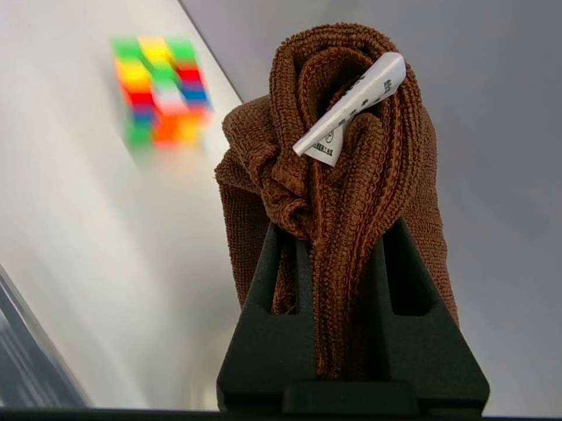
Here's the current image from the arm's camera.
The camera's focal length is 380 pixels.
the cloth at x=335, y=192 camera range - 10.3 cm
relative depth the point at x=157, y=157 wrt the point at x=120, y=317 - 5.3 cm
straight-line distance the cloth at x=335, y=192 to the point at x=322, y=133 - 1.6 cm
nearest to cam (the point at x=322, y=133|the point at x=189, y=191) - The point at x=322, y=133
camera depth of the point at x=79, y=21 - 34.2 cm
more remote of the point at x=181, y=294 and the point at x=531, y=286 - The point at x=181, y=294
